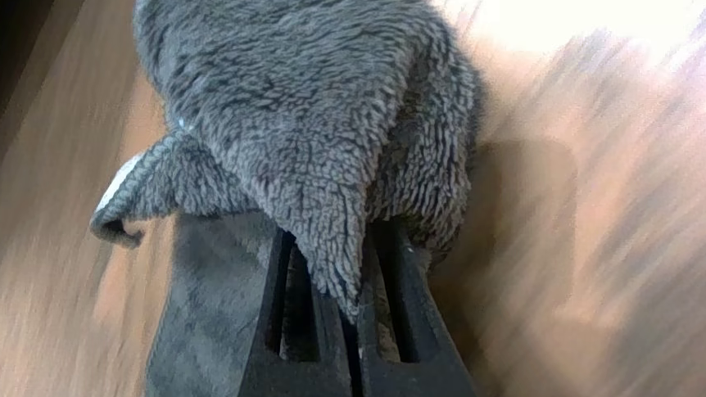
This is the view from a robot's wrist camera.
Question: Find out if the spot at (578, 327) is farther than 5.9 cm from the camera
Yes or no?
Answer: yes

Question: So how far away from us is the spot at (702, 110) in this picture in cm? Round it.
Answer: 12 cm

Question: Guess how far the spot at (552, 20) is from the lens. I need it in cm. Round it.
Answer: 14 cm

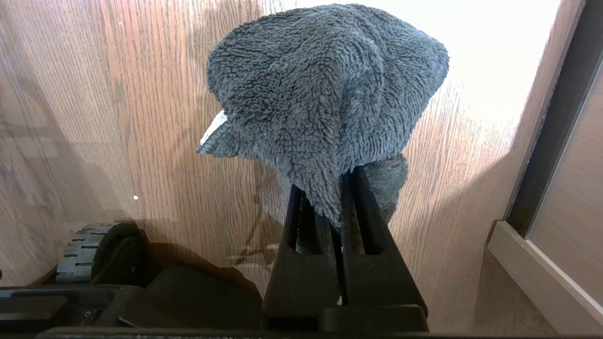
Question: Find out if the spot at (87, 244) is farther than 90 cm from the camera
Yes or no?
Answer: no

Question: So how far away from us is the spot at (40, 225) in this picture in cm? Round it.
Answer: 56 cm

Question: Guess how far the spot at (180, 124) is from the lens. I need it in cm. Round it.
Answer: 47 cm

